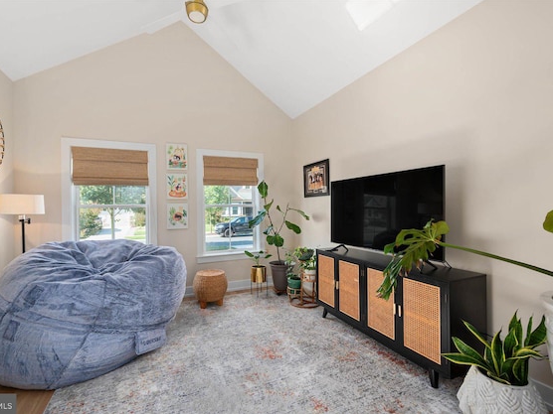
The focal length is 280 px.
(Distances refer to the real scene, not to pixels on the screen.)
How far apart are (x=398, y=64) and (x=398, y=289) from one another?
83.2 inches

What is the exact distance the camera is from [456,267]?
236 centimetres

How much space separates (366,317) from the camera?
2591 mm

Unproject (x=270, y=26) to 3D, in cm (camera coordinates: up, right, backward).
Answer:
(206, -8, -323)

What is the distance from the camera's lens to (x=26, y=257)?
217 cm

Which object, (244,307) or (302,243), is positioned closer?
(244,307)

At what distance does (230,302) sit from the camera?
3741mm

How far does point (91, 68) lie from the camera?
3.52m

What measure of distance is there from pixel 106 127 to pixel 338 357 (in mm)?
3731

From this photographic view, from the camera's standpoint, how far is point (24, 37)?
2.68 meters

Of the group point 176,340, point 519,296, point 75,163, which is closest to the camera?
point 519,296

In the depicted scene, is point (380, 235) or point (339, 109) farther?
point (339, 109)

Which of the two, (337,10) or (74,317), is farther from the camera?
(337,10)

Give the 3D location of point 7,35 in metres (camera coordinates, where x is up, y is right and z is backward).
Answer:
(1.59, -2.50, -2.54)

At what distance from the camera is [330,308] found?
307 centimetres

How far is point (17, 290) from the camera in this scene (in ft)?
6.20

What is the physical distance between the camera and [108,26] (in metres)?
3.18

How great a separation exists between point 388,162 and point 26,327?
10.8 feet

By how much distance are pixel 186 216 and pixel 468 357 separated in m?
3.42

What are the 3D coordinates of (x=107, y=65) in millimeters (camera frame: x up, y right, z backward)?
(1840, -2187, -3593)

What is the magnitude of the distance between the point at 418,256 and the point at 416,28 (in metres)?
2.11

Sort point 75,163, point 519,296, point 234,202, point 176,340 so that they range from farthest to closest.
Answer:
point 234,202
point 75,163
point 176,340
point 519,296

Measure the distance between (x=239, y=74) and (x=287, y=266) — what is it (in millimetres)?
3015
